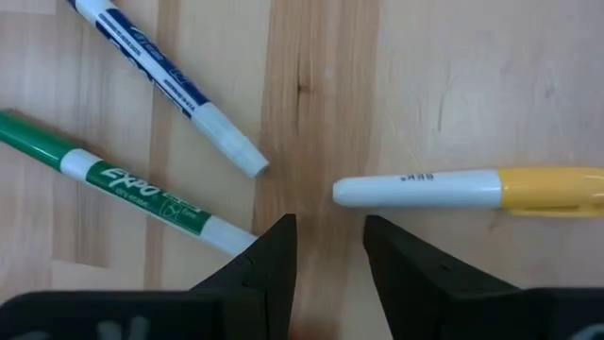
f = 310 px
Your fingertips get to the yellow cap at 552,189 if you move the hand 6.0 cm to the right, 2.1 cm up and 1.7 cm back.
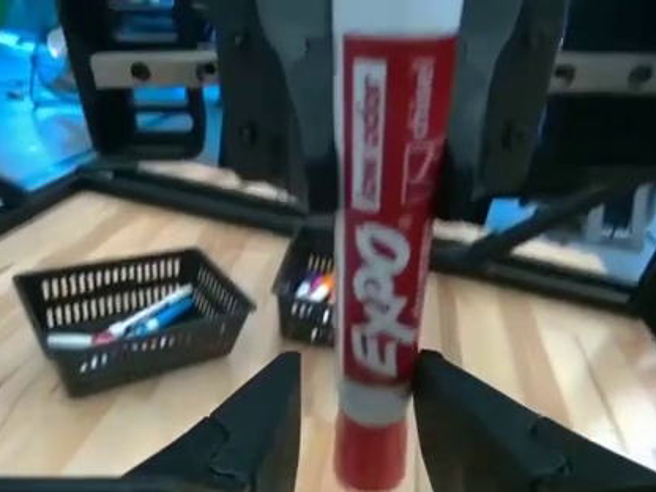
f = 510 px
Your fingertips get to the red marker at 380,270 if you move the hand 0.2 cm to the right, 2.7 cm up and 0.9 cm back.
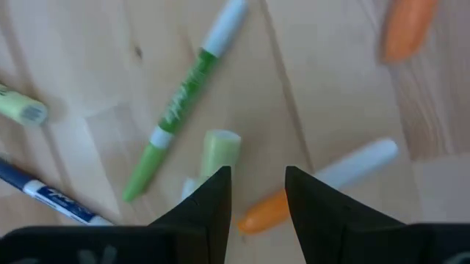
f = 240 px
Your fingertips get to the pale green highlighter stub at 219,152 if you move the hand 1.9 cm to the left, 0.2 cm up and 1.8 cm forward.
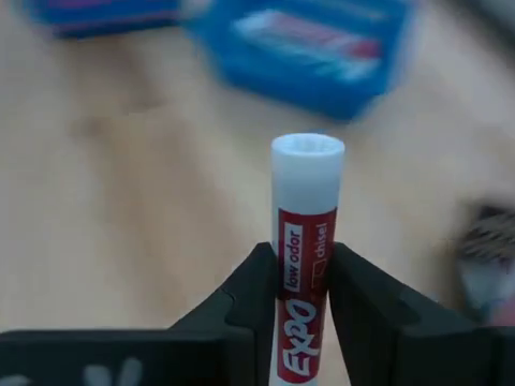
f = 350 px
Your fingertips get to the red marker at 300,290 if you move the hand 0.1 cm to the left, 0.2 cm down and 1.7 cm back.
